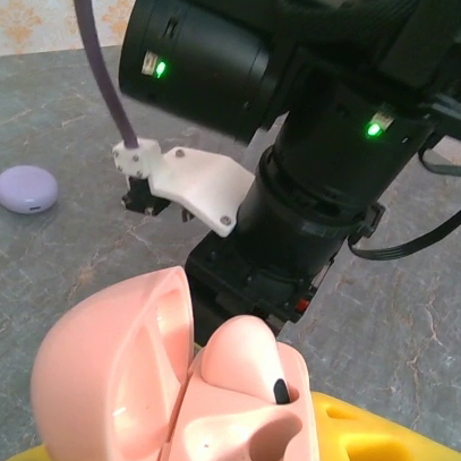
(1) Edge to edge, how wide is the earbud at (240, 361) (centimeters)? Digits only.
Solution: 1.2
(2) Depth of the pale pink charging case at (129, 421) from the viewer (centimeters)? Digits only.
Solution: 5.7
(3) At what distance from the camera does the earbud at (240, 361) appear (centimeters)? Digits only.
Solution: 6.8
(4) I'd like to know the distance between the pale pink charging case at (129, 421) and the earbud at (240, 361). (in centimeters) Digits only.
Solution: 1.9
